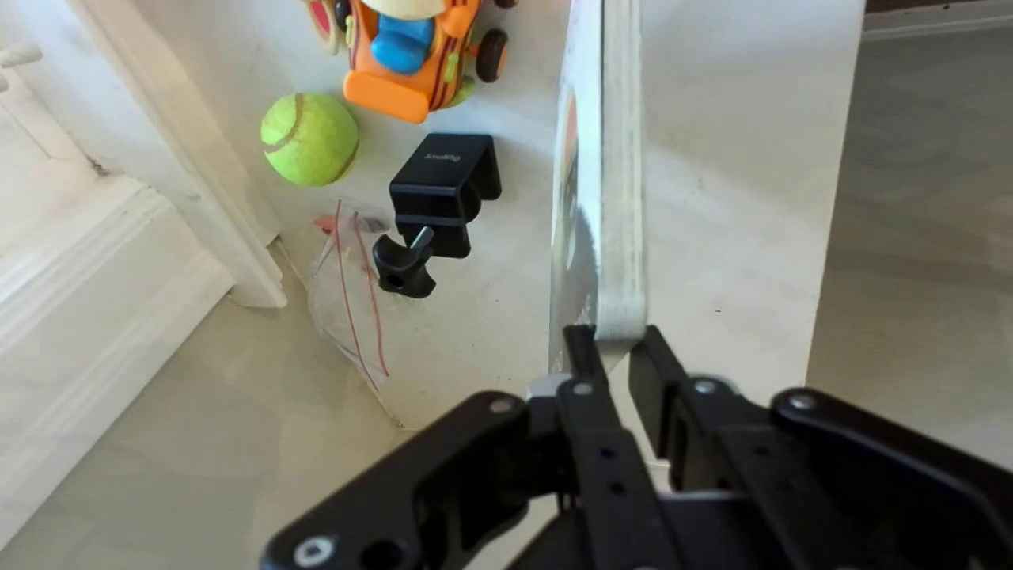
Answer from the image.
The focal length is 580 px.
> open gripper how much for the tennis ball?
approx. 6.5cm
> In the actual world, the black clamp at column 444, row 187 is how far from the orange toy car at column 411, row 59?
approx. 7.8cm
